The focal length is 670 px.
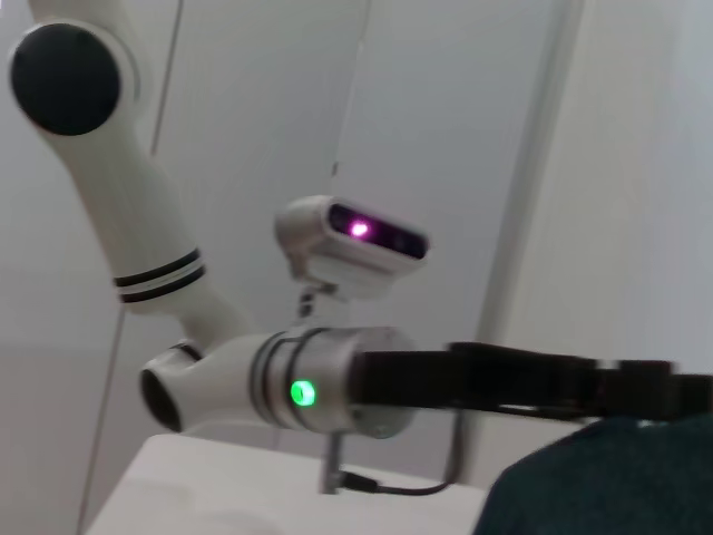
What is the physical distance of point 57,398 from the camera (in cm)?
117.9

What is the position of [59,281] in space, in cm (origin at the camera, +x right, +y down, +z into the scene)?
(-51.1, 2.1, 114.3)

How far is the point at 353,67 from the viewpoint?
0.983m

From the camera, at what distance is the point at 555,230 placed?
92.0 cm

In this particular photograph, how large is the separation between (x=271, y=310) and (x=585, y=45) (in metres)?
0.581

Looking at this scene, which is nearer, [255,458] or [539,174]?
[255,458]

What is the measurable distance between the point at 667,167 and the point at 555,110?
0.884 feet

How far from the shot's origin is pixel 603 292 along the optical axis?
80.2 cm

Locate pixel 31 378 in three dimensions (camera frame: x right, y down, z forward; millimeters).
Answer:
(-571, 188, 1171)

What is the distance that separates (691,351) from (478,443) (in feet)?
1.725

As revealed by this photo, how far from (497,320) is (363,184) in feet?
0.940

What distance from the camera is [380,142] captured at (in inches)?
38.49

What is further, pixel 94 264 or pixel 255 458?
pixel 94 264

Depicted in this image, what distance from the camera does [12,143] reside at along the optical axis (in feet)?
3.636

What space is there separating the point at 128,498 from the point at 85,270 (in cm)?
68.4

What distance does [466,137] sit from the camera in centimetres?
97.6

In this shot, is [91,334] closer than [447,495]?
No

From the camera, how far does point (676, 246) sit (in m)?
0.693

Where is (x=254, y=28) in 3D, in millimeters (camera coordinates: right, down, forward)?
(-158, -348, 983)

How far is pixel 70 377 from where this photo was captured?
1.173m

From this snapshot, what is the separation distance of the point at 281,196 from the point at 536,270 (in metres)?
0.388
